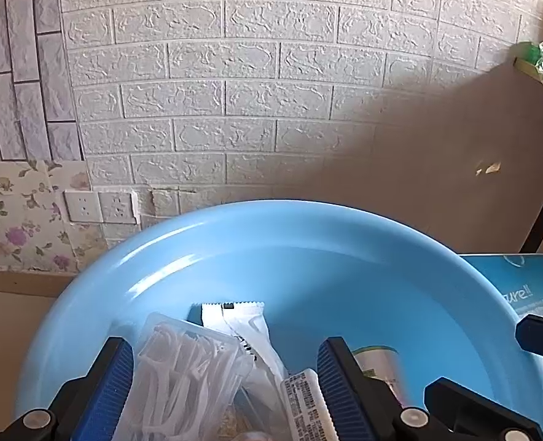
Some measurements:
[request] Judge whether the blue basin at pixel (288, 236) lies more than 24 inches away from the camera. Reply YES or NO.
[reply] NO.
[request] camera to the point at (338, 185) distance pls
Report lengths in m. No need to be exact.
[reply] 0.80 meters.
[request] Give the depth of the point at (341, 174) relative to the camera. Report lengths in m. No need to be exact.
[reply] 0.79 meters.
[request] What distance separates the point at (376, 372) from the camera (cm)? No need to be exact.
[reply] 20 centimeters.
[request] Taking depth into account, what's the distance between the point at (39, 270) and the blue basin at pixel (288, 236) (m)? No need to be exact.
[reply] 0.95 meters.
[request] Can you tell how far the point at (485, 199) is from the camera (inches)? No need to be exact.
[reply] 33 inches.
